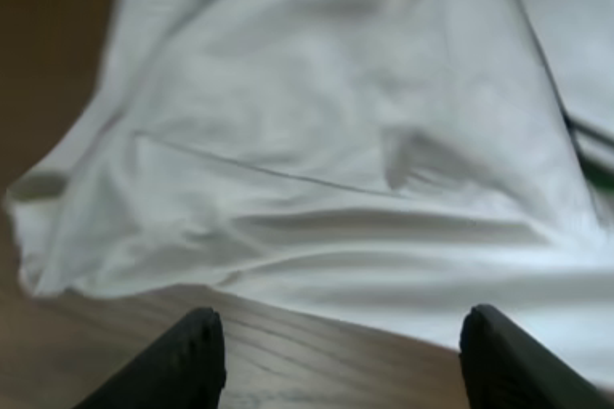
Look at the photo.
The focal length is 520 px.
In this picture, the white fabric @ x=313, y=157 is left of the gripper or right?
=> left
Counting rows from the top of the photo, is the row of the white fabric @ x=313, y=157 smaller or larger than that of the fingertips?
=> smaller
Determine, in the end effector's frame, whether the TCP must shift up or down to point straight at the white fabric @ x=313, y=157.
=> down
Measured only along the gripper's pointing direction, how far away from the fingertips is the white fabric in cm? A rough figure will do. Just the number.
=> 13
